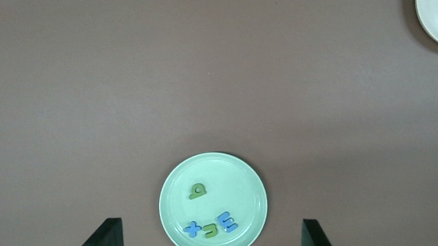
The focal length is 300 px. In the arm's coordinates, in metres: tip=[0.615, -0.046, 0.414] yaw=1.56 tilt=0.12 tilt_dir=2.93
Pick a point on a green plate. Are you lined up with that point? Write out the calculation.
Green plate: pixel (233, 181)
Spot straight below the gripper: (221, 161)
Gap right in the image ≈ 0.023 m
Gap up in the image ≈ -0.040 m
Image right, in the arm's axes = (cos(yaw), sin(yaw)) = (cos(1.56), sin(1.56)) = (0.011, 1.000)
Image up, in the arm's axes = (-sin(yaw), cos(yaw)) = (-1.000, 0.011)
Move = gap right × image right + gap up × image up = 0.023 × (0.011, 1.000) + (-0.040) × (-1.000, 0.011) = (0.040, 0.023) m
New position = tip + move = (0.615, -0.046) + (0.040, 0.023) = (0.655, -0.023) m
Length of the move = √(0.040² + 0.023²) = 0.046 m
Lined up (within 0.02 m)? 0.046 ≥ 0.02, so no
